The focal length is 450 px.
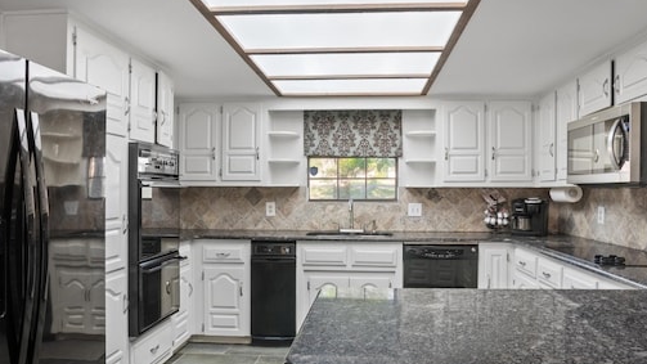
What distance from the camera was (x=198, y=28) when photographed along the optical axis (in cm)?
245

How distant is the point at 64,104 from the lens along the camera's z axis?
183cm

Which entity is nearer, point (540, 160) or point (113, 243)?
point (113, 243)

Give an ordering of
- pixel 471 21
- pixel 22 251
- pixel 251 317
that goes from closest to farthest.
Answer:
pixel 22 251 < pixel 471 21 < pixel 251 317

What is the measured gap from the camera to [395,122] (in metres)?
4.31

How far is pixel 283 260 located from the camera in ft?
12.5

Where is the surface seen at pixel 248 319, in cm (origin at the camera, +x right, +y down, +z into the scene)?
(-63, 118, 383)

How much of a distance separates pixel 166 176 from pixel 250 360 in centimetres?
154

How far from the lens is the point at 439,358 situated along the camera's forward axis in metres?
0.98

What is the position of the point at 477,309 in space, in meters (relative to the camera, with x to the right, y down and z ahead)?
(0.49, 0.41, 1.39)

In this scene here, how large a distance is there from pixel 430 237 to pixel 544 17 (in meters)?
2.10

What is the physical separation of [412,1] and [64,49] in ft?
5.57

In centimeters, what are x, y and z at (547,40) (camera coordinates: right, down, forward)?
(131, -83, 256)

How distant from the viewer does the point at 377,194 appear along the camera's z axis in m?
4.47

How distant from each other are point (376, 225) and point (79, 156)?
2.97m

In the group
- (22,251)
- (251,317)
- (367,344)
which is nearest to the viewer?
(367,344)

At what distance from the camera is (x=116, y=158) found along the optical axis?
8.57 ft

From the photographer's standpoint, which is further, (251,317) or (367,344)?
(251,317)

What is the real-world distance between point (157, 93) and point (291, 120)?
1.47m

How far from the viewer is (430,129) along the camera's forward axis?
4276mm

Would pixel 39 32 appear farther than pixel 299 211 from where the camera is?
No

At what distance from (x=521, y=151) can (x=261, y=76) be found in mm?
2392

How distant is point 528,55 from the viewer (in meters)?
2.85
